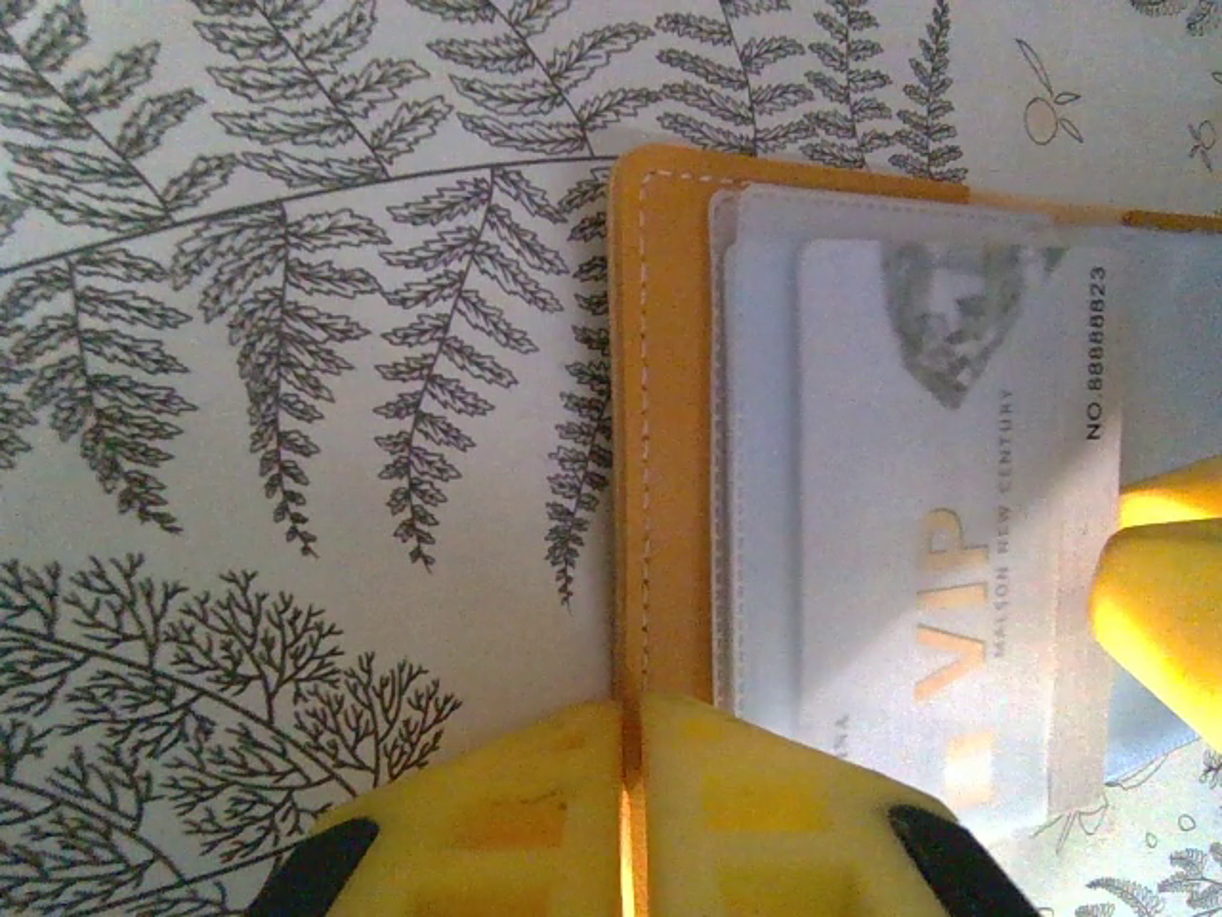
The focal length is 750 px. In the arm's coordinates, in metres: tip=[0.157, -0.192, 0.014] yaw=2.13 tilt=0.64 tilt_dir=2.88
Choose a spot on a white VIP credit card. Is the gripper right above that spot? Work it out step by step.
White VIP credit card: pixel (961, 421)
Spot straight below the gripper: (622, 725)
Error right in the picture ≈ 0.047 m
Error up in the picture ≈ 0.038 m
Picture right, in the arm's axes = (cos(yaw), sin(yaw)) = (cos(2.13), sin(2.13)) = (-0.531, 0.848)
Picture up, in the arm's axes = (-sin(yaw), cos(yaw)) = (-0.848, -0.531)
Move = error right · picture right + error up · picture up = 0.047 · (-0.531, 0.848) + 0.038 · (-0.848, -0.531) = (-0.057, 0.020) m
New position = tip + move = (0.157, -0.192) + (-0.057, 0.020) = (0.100, -0.172) m
Length of the move = √((-0.057)² + 0.020²) = 0.060 m
Lined up (within 0.02 m)? 0.060 ≥ 0.02, so no
